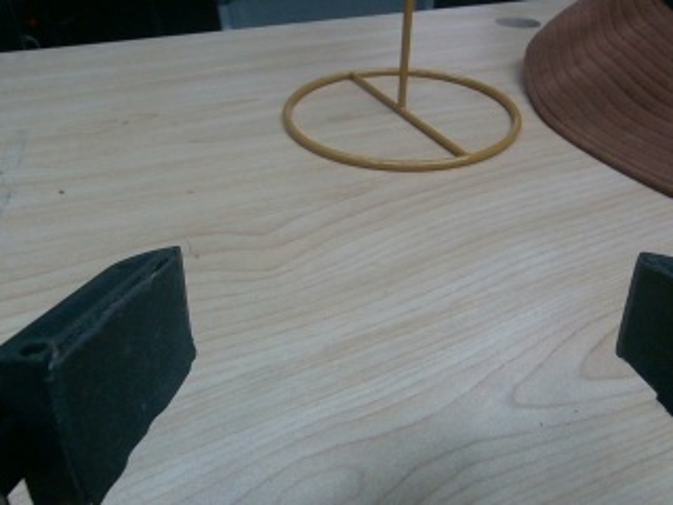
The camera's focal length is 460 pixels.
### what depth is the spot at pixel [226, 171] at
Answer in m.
0.263 m.

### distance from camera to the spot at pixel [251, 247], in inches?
8.2 in.

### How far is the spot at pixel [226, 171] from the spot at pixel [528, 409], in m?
0.198 m.

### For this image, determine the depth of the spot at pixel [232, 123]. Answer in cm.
31.2 cm.

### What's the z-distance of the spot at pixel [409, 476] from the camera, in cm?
12.7 cm.

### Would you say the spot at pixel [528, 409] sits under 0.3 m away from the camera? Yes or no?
Yes.

